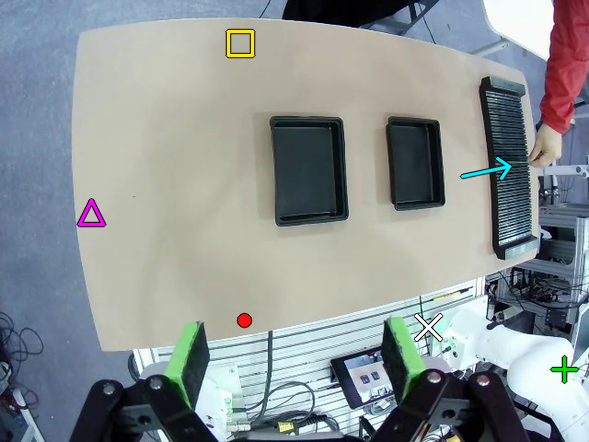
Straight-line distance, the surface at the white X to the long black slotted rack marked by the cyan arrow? About 522 mm
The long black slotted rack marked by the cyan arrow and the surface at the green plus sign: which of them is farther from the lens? The long black slotted rack marked by the cyan arrow
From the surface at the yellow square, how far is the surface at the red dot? About 517 mm
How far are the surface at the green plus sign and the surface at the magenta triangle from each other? About 1053 mm
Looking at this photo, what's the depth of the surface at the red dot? About 594 mm
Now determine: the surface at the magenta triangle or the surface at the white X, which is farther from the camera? The surface at the white X
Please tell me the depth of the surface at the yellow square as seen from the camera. About 541 mm
